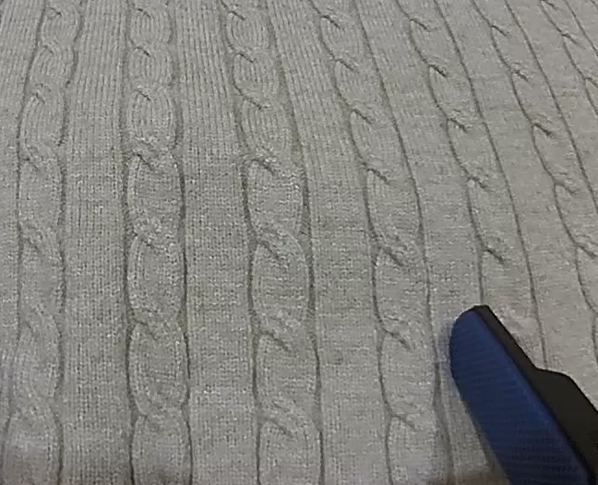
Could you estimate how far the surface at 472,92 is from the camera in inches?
6.0 inches.

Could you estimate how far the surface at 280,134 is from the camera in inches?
5.4 inches.

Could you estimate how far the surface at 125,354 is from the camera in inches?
4.4 inches.

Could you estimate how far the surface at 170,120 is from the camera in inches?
5.3 inches.

